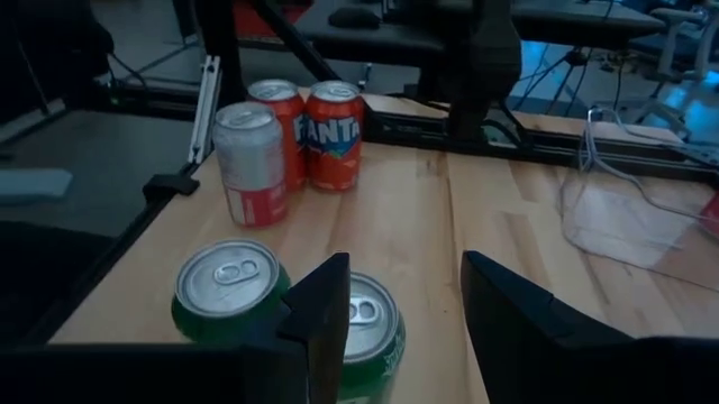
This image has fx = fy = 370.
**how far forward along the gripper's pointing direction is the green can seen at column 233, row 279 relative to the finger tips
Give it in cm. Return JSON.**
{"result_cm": 7.4}

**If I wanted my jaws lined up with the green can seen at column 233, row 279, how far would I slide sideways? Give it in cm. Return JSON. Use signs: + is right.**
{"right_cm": -8.1}

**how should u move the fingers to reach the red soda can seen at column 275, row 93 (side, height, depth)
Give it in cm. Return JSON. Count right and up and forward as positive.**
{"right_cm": -10.6, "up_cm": 2.9, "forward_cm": 31.5}

